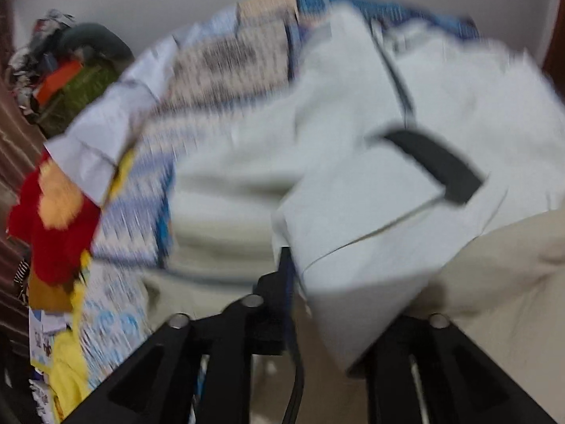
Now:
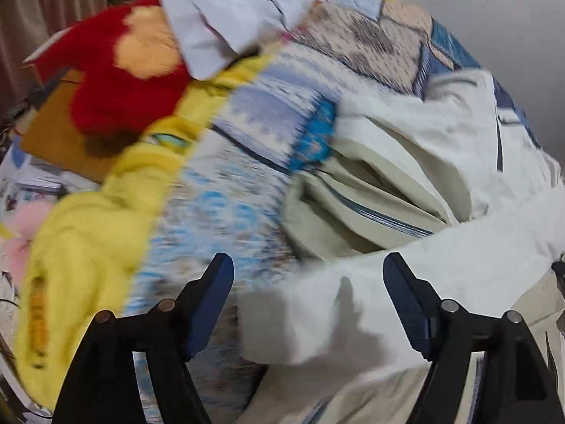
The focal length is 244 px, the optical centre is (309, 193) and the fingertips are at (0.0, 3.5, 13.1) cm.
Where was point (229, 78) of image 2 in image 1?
[114, 191]
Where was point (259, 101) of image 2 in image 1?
[122, 211]
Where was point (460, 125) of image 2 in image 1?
[321, 98]
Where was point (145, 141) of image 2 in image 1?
[79, 278]
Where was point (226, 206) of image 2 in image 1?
[115, 320]
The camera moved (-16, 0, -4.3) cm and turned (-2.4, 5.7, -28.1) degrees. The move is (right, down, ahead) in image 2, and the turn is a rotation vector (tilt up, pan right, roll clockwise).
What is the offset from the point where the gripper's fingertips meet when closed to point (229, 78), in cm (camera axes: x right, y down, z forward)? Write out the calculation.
Match in image 1: (114, 191)
Lens distortion: too large to triangulate
Depth ≈ 28.4 cm
Right of the camera ≈ -10.5 cm
Down from the camera ≈ -15.1 cm
From the fingertips = (right, down, depth) - fingertips = (-10.5, -15.1, 28.4) - (0.0, 3.5, 13.1) = (-10.5, -18.6, 15.3) cm
Is that point where the fingertips would close? no
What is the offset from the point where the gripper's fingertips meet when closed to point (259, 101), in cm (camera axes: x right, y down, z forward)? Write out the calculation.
Match in image 1: (122, 211)
Lens distortion: too large to triangulate
Depth ≈ 23.3 cm
Right of the camera ≈ -5.1 cm
Down from the camera ≈ -9.4 cm
From the fingertips = (right, down, depth) - fingertips = (-5.1, -9.4, 23.3) - (0.0, 3.5, 13.1) = (-5.1, -12.9, 10.2) cm
Is that point where the fingertips would close? no
